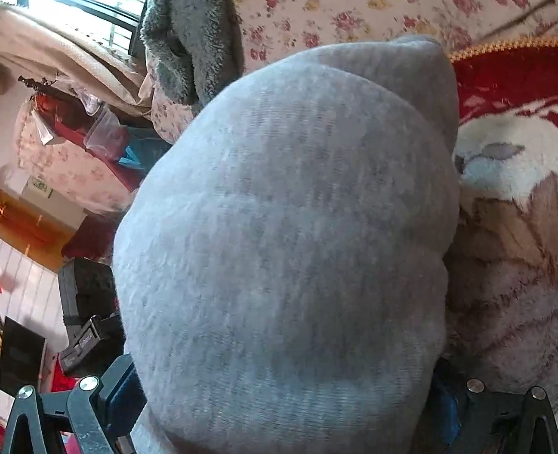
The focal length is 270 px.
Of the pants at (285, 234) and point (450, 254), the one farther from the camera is point (450, 254).
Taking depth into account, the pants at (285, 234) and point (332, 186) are 16 millimetres apart.
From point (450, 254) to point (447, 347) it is 48 millimetres.
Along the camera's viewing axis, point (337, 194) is 62 millimetres out.
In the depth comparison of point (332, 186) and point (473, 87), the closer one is point (332, 186).
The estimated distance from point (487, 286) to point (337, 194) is 89 millimetres.
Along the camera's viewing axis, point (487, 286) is 88 millimetres out.
